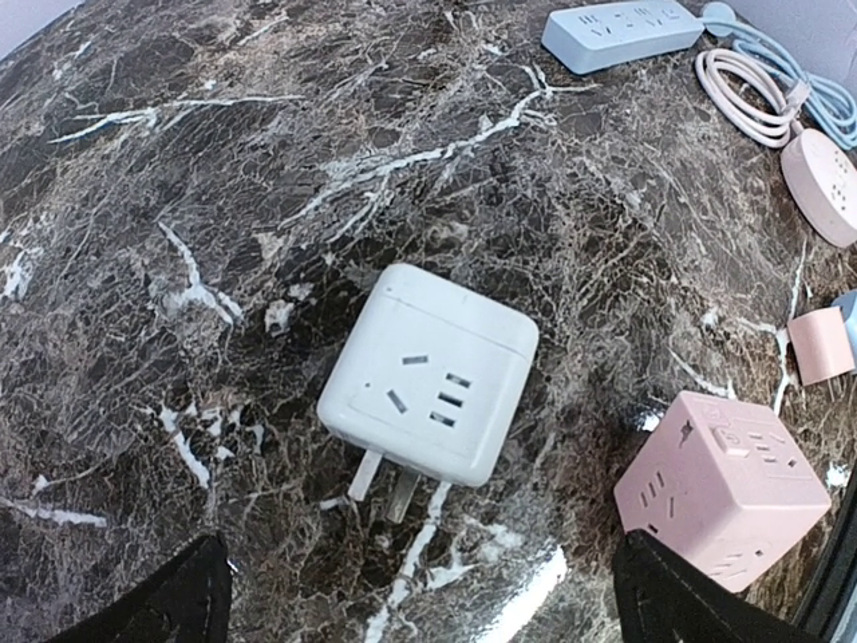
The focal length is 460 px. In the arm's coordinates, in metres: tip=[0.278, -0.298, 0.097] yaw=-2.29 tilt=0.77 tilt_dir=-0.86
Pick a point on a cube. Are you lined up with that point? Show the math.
Cube: at (718, 482)
Spot straight below the gripper: (398, 530)
Gap right in the picture ≈ 0.095 m
Gap up in the picture ≈ 0.011 m
Picture right, in the arm's axes = (cos(yaw), sin(yaw)) = (cos(-2.29), sin(-2.29)) = (-0.659, -0.752)
Picture up, in the arm's axes = (-sin(yaw), cos(yaw)) = (0.752, -0.659)
Move = gap right * picture right + gap up * picture up = 0.095 * (-0.659, -0.752) + 0.011 * (0.752, -0.659) = (-0.054, -0.079) m
Goal = tip + move = (0.278, -0.298) + (-0.054, -0.079) = (0.224, -0.377) m
Length of the move = sqrt((-0.054)^2 + (-0.079)^2) = 0.096 m
Lined up (within 0.02 m)? 0.096 >= 0.02, so no
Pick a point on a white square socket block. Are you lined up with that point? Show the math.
White square socket block: at (423, 389)
Spot straight below the gripper: (398, 530)
Gap right in the picture ≈ 0.003 m
Gap up in the picture ≈ 0.048 m
Picture right, in the arm's axes = (cos(yaw), sin(yaw)) = (cos(-2.29), sin(-2.29)) = (-0.659, -0.752)
Picture up, in the arm's axes = (-sin(yaw), cos(yaw)) = (0.752, -0.659)
Move = gap right * picture right + gap up * picture up = 0.003 * (-0.659, -0.752) + 0.048 * (0.752, -0.659) = (0.034, -0.034) m
Goal = tip + move = (0.278, -0.298) + (0.034, -0.034) = (0.312, -0.332) m
Length of the move = sqrt(0.034^2 + (-0.034)^2) = 0.048 m
Lined up (within 0.02 m)? 0.048 >= 0.02, so no
